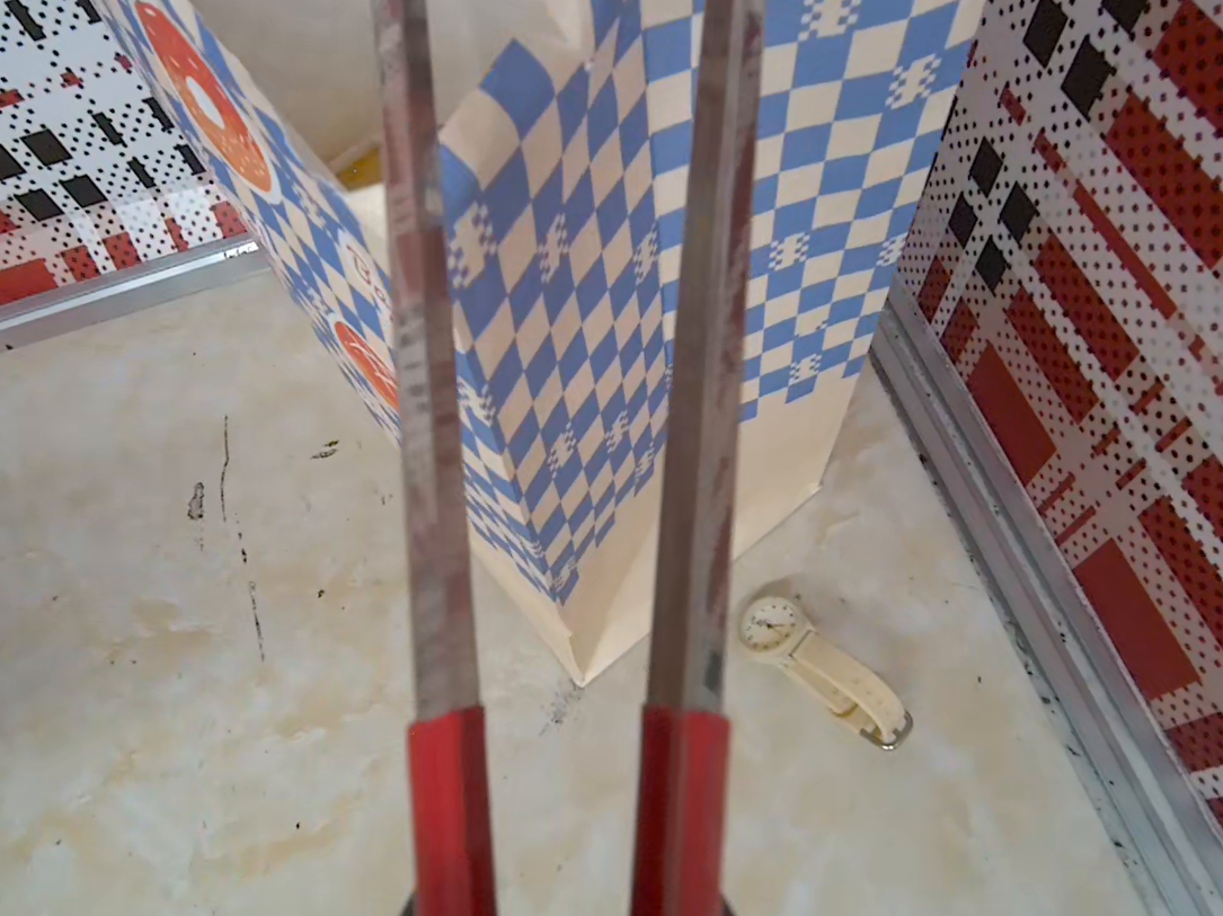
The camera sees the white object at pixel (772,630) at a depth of 337 millimeters.
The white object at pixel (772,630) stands 33 millimeters high.
